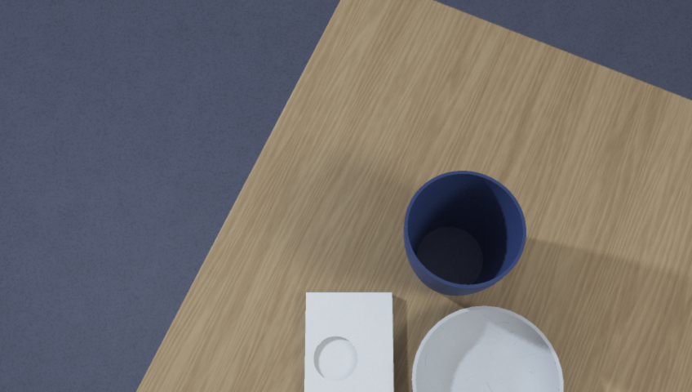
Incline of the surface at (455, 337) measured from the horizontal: 34 degrees
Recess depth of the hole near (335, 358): 4 mm
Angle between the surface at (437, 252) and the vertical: 90 degrees
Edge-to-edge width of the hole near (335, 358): 37 mm
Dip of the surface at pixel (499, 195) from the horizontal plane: 87 degrees
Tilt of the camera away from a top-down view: 18 degrees
